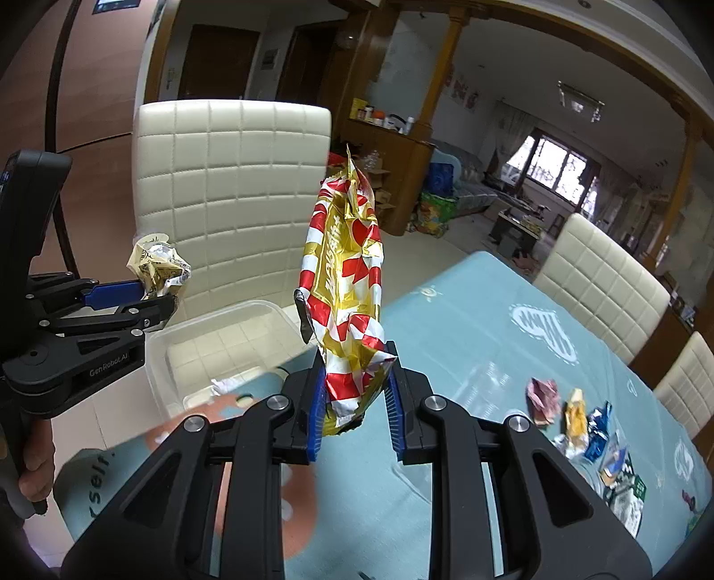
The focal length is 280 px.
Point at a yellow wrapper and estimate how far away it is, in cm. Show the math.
Position in the image: (340, 276)
Endpoints: (302, 296), (380, 287)
Size in the image = √((380 − 302)² + (296 − 287)²) = 79 px
True size ≈ 3.5 cm
Distance = focal length × true size ÷ size in the image = 280 × 3.5 ÷ 79 = 12.4 cm
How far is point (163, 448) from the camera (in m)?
0.050
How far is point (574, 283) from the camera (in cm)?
53.3
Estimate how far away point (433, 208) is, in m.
2.438
